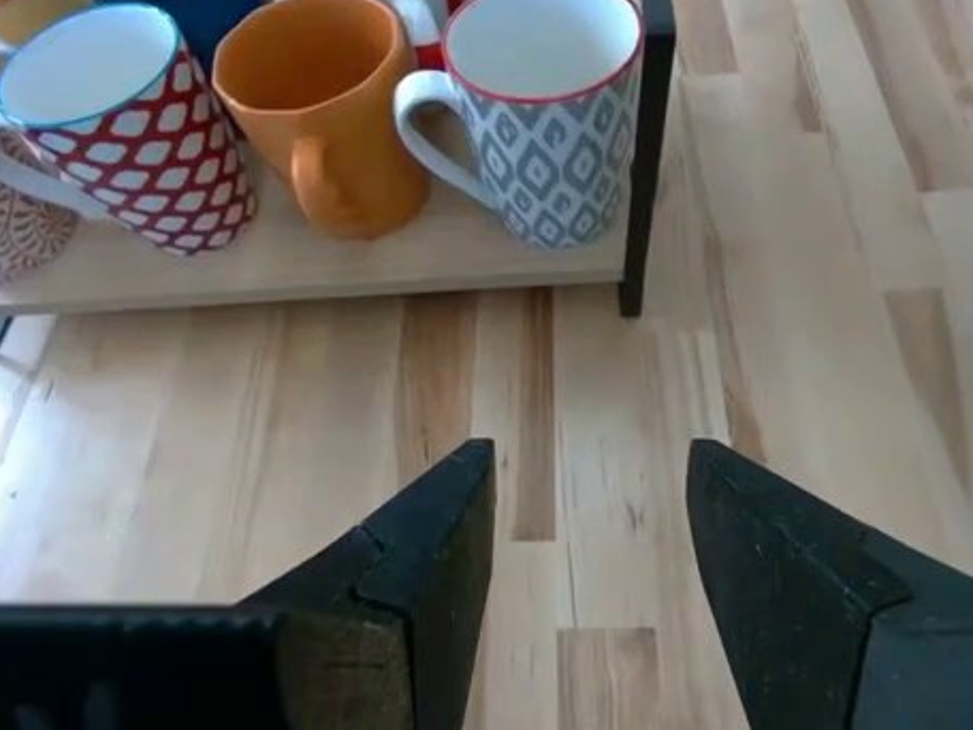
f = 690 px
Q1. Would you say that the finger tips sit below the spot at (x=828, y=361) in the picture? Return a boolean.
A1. True

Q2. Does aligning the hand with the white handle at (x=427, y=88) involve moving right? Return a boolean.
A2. False

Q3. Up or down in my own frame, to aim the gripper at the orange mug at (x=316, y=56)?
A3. Up

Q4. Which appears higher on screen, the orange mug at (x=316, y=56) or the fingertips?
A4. The orange mug at (x=316, y=56)

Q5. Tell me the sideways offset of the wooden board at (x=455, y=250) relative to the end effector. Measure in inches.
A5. Left: 2.2 inches

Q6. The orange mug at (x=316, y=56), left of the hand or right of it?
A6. Left

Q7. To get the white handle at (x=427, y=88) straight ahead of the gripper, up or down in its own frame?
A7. Up

